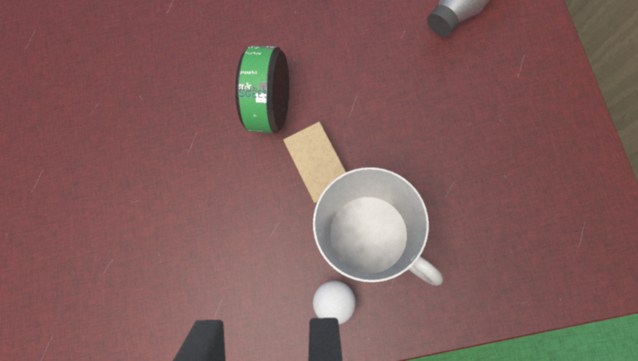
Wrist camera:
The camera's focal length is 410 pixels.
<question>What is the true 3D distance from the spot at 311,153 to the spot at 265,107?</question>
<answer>67mm</answer>
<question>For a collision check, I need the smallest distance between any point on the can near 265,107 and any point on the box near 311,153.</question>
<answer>9mm</answer>
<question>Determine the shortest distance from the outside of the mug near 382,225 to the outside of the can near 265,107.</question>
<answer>93mm</answer>
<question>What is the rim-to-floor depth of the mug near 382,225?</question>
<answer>103mm</answer>
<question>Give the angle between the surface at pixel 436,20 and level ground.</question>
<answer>90°</answer>
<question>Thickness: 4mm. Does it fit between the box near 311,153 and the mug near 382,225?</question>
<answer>yes</answer>
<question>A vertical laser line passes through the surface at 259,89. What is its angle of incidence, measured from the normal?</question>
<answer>24°</answer>
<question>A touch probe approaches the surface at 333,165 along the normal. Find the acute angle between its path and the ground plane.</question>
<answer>90°</answer>
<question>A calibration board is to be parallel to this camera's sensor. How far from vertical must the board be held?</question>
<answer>76°</answer>
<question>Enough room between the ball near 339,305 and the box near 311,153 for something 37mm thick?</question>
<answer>yes</answer>
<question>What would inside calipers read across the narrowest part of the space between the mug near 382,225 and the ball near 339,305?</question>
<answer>12mm</answer>
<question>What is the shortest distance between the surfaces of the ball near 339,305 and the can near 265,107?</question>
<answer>155mm</answer>
